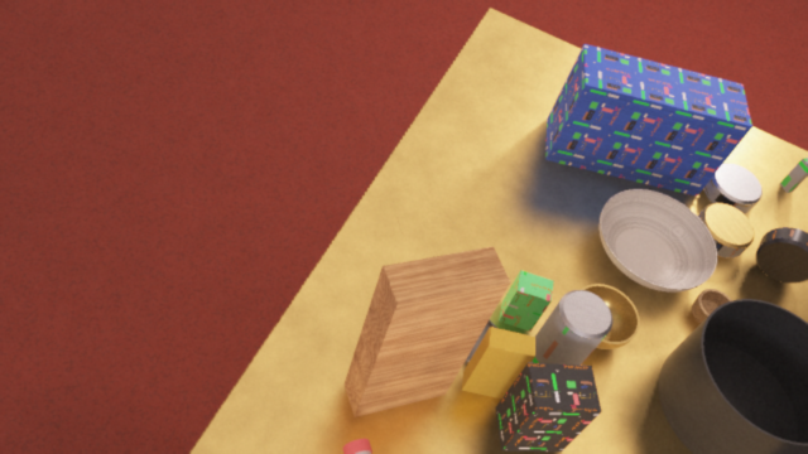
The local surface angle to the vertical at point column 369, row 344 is 0°.
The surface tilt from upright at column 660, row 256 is 90°.
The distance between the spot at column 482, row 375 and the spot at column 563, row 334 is 10.5 cm.
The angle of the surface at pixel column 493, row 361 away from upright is 0°.
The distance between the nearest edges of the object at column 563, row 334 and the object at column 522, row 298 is 1.2 cm.
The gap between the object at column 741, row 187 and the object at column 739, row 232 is 1.5 cm.
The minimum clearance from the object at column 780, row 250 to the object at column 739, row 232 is 0.9 cm.
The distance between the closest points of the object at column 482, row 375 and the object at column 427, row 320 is 2.2 cm.
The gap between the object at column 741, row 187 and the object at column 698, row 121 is 1.2 cm.
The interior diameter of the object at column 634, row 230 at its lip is 17.3 cm.
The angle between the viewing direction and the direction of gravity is 39°.
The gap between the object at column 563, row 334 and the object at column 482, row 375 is 4.1 cm.
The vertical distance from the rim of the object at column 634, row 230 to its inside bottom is 4.4 cm.
